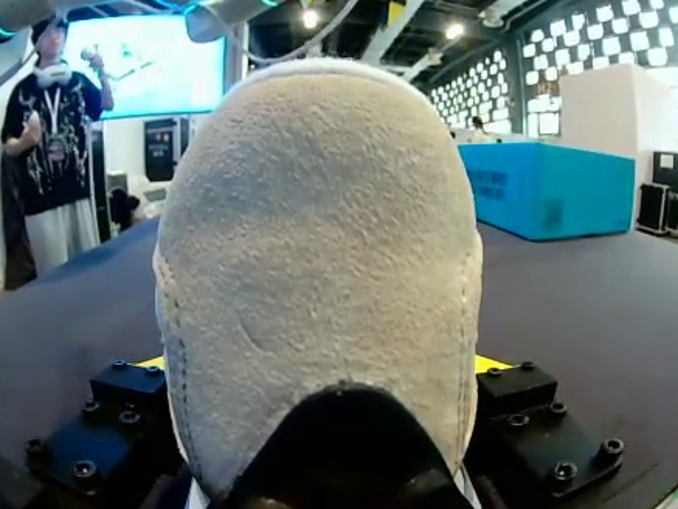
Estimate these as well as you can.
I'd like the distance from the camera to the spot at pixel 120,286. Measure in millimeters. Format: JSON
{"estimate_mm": 264}
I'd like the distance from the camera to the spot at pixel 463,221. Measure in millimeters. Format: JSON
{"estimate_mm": 69}
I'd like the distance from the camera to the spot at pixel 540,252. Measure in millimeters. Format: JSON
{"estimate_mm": 366}
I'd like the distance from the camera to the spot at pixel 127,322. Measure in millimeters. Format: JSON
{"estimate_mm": 203}
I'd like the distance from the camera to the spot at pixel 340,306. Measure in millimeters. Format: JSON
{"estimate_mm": 58}
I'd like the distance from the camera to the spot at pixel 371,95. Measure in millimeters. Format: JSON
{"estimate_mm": 59}
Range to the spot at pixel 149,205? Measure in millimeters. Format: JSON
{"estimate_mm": 3538}
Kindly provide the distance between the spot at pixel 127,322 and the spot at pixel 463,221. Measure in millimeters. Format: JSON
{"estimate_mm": 235}
